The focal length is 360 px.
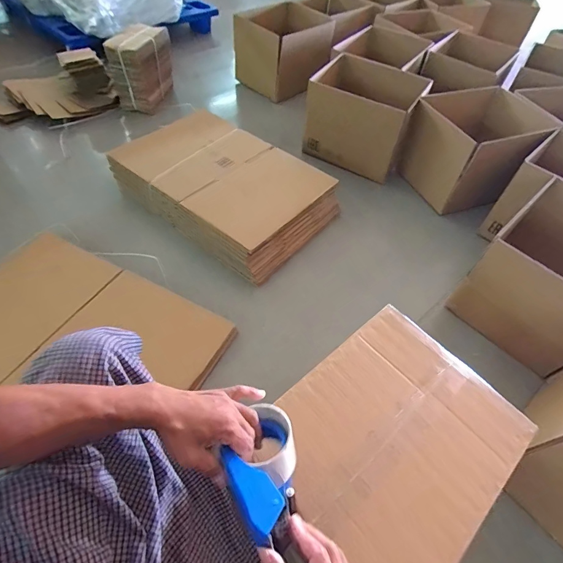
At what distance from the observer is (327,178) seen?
1.204 m

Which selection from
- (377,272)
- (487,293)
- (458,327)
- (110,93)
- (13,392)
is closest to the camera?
(13,392)

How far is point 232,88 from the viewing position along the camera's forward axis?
175.8 centimetres

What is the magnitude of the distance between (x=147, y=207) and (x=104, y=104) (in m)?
0.636

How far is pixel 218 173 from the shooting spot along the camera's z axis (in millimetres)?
1170

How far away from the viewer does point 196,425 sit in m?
0.398

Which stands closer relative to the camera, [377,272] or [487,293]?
[487,293]

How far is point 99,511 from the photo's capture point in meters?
0.405

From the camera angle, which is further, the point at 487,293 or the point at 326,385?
the point at 487,293

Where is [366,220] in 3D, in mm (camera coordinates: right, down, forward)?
(373, -268, 1542)

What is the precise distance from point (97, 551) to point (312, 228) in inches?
38.13

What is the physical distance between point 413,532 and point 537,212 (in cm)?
95.6

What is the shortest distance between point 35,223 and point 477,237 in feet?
5.177

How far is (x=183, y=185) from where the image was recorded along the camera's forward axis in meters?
1.135

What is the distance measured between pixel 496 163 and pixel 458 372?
85.1 centimetres

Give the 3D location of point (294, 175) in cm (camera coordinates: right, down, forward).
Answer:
(4.4, -35.5, 119.1)

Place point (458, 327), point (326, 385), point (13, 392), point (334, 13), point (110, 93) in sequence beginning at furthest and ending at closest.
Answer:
point (334, 13) → point (110, 93) → point (458, 327) → point (326, 385) → point (13, 392)

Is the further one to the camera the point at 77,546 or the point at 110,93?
the point at 110,93

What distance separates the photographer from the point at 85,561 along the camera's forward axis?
0.383 meters

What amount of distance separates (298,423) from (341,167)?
3.815 feet

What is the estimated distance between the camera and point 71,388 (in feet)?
1.281

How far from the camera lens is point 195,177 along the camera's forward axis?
1147 mm

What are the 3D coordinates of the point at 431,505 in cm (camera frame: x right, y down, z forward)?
(21.3, 31.7, 50.8)
